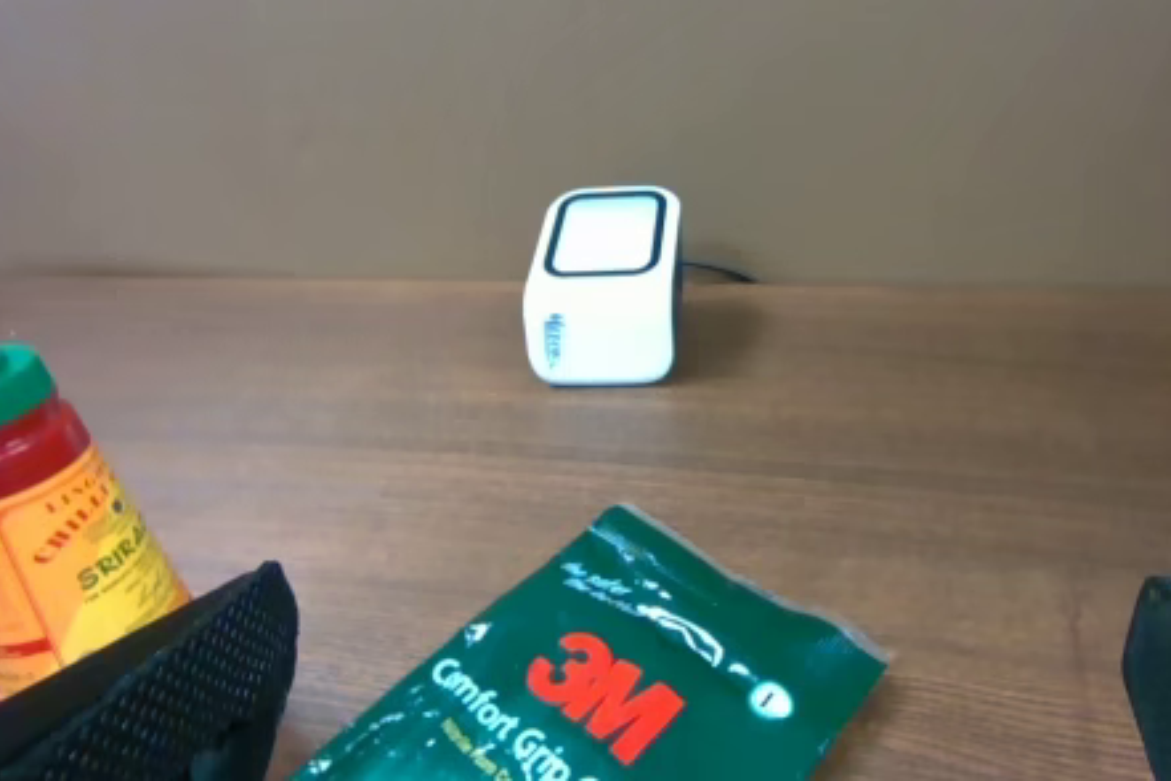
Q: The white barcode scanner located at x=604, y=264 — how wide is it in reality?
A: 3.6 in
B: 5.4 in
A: A
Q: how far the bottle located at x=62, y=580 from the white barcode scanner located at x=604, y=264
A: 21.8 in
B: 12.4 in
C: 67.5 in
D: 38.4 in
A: B
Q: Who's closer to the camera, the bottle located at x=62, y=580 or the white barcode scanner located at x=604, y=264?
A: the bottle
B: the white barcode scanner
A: A
